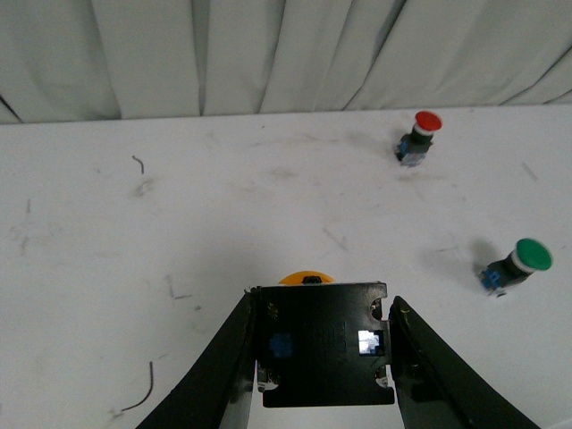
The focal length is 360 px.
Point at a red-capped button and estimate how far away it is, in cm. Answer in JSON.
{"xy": [427, 121], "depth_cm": 48.1}
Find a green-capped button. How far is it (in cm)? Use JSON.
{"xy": [533, 254], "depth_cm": 36.8}
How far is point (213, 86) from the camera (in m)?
0.472
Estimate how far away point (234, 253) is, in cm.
39.8
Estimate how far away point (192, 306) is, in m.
0.354
